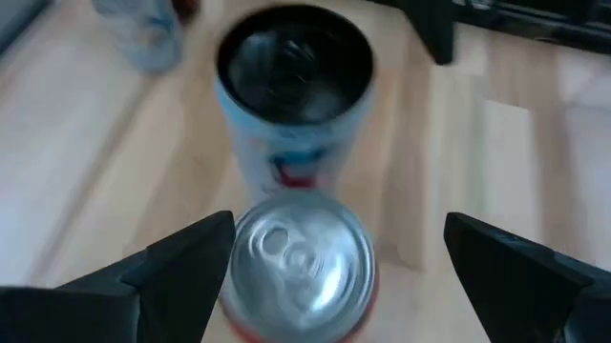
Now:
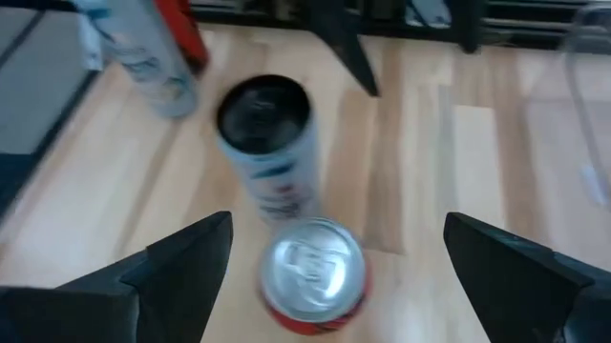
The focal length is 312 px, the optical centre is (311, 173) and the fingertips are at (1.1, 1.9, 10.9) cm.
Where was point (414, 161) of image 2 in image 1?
[440, 158]
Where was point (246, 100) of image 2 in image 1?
[272, 39]
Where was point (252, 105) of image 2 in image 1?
[281, 48]
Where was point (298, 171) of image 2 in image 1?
[333, 157]
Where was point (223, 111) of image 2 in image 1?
[231, 50]
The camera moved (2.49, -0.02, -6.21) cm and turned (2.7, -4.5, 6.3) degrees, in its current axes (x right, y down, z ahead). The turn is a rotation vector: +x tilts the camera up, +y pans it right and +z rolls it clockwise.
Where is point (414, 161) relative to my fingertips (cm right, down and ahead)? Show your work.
Match in image 1: (440, 158)
Lens distortion: small
Corrected for the turn = (440, 158) rotated by (-2.7, 4.5, -6.3) degrees = (468, 156)
Parallax in x = 468 − 414 = 54 px
Pixels from centre = 468 − 311 = 157 px
Depth = (focal length × move right − pixels from centre × move ahead) / parallax = (312 × 2.49 − 157 × (-6.21)) / 54 = (776.88 − (-974.97)) / 54 = 1751.85 / 54 = 32.4 cm
Right of the camera = (x − centre x) × depth / focal length = (414 − 311) × 32.4 / 312 = 10.7 cm
Down from the camera = (y − centre y) × depth / focal length = (161 − 173) × 32.4 / 312 = -1.2 cm
From the fingertips = (right, down, depth) − fingertips = (10.7, -1.2, 32.4) − (1.1, 1.9, 10.9) = (9.6, -3.1, 21.5) cm
Would the fingertips close on that exact spot? no
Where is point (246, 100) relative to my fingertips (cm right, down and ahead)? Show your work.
Match in image 1: (272, 39)
Lens distortion: small
Corrected for the turn = (272, 39) rotated by (-2.7, 4.5, -6.3) degrees = (284, 61)
Parallax in y = 61 − 100 = -39 px
Pixels from centre = 61 − 173 = -112 px
Depth = (focal length × move down − pixels from centre × move ahead) / parallax = (312 × (-0.02) − (-112) × (-6.21)) / (-39) = (-6.24 − 695.52) / (-39) = -701.76 / (-39) = 18.0 cm
Right of the camera = (x − centre x) × depth / focal length = (246 − 311) × 18.0 / 312 = -3.8 cm
Down from the camera = (y − centre y) × depth / focal length = (100 − 173) × 18.0 / 312 = -4.2 cm
From the fingertips = (right, down, depth) − fingertips = (-3.8, -4.2, 18.0) − (1.1, 1.9, 10.9) = (-4.9, -6.1, 7.1) cm
Would the fingertips close on that exact spot? no
